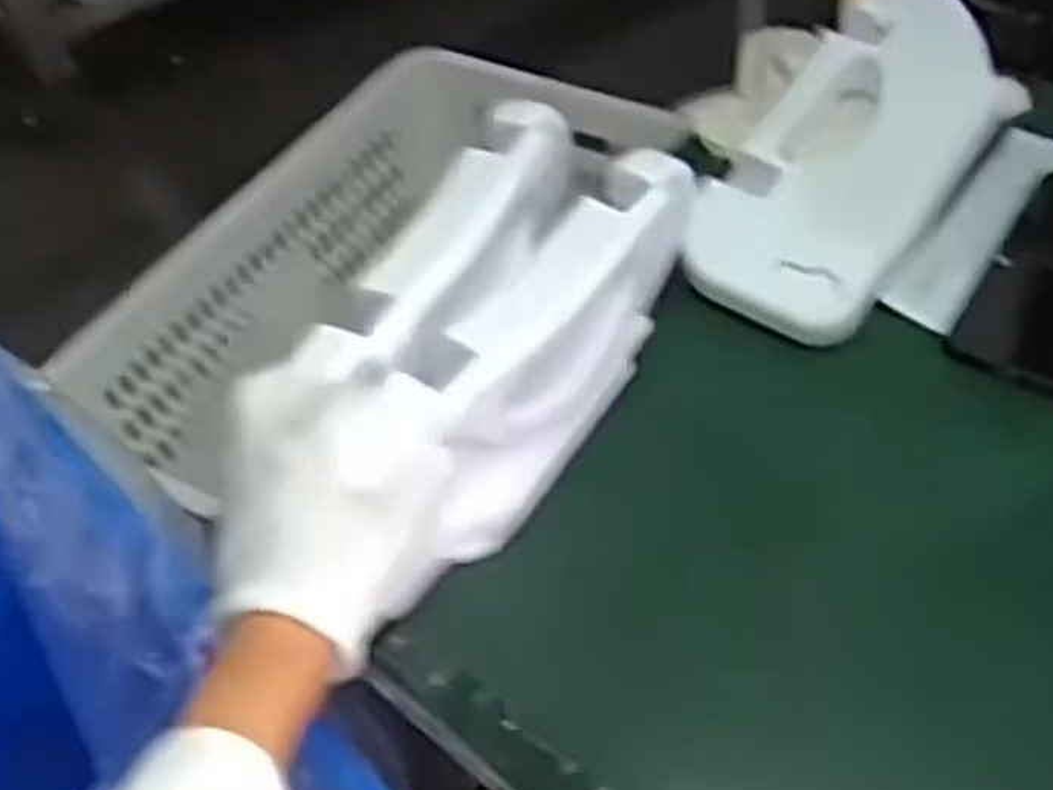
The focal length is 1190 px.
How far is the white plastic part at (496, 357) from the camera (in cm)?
60.4
